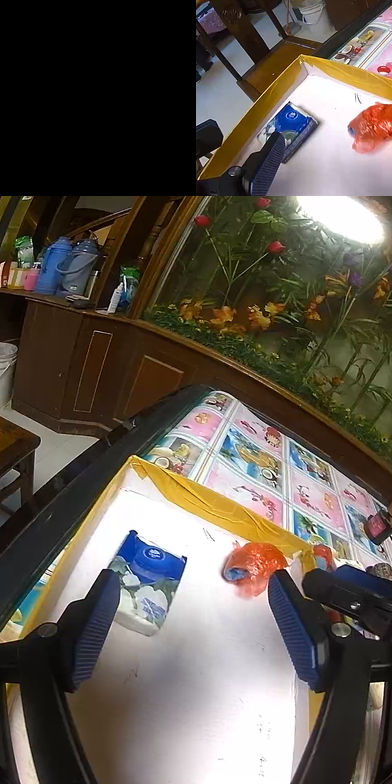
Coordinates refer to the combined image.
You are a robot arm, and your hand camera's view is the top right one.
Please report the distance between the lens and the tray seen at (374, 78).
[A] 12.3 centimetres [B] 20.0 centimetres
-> B
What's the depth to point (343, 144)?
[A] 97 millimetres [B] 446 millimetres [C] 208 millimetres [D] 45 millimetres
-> C
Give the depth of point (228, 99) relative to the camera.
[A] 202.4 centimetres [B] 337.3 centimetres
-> A
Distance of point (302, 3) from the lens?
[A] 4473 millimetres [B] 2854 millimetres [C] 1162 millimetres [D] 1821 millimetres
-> D
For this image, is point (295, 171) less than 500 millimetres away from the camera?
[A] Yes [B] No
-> A
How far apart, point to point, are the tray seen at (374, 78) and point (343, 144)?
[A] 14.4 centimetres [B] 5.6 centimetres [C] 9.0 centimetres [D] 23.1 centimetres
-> C
